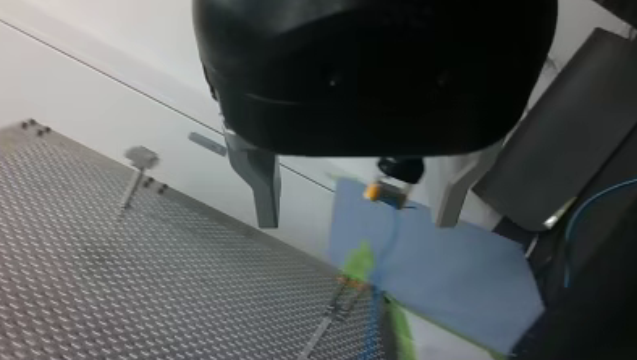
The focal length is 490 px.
[INFO] deeper object, point (47, 160) vs point (227, 176): Point (227, 176)
[INFO] deeper object, point (183, 86) vs point (602, 223): Point (183, 86)
[INFO] depth of point (298, 225): 153 cm
[INFO] point (602, 223)–point (298, 225) distance: 86 cm
